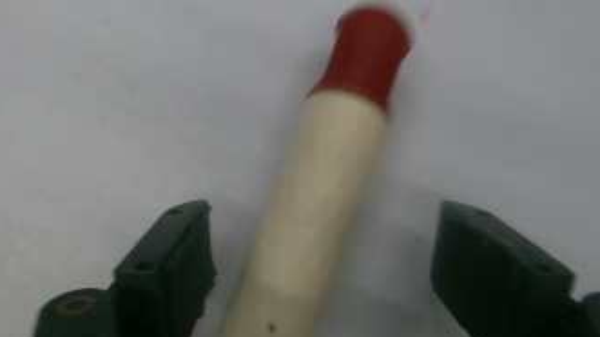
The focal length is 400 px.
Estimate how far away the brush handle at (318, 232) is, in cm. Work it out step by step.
Actual size ≈ 2.2 cm
Opposite edges: (267, 214), (346, 242)
Size in the image = √((346 − 267)² + (242 − 214)²) = 84 px
Depth = focal length × actual size / size in the image = 400 × 2.2 / 84 = 10.5 cm
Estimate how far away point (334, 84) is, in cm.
10.5
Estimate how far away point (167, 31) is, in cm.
12.5
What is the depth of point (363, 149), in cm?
10.3
